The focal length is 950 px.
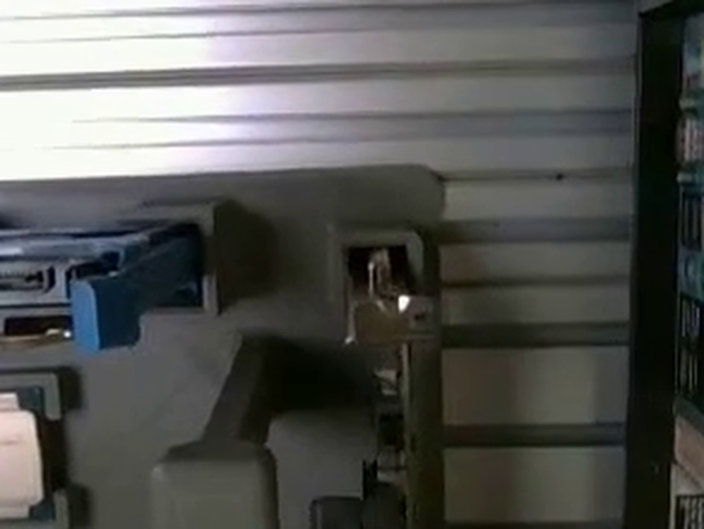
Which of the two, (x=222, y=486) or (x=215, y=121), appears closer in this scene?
(x=222, y=486)

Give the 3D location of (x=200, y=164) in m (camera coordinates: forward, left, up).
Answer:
(0.356, 0.058, 0.038)

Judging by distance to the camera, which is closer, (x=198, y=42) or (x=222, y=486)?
(x=222, y=486)

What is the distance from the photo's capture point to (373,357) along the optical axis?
0.358 metres

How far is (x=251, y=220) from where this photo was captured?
35.1 centimetres

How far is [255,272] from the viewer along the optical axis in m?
0.353

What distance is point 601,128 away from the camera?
0.355 meters

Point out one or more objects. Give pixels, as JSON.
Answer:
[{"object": "gpu", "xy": [402, 373]}]

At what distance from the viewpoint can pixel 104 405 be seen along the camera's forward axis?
0.360 m

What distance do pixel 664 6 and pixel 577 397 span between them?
14.7 cm

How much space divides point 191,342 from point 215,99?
9.2 centimetres

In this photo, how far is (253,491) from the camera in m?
0.217

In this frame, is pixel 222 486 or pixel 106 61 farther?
pixel 106 61

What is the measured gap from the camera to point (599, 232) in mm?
360

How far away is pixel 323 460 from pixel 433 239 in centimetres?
9.4

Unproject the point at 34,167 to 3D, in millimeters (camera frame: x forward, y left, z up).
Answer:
(355, 122, 37)

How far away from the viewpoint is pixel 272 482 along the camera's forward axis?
0.221 metres

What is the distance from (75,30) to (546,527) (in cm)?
26.4
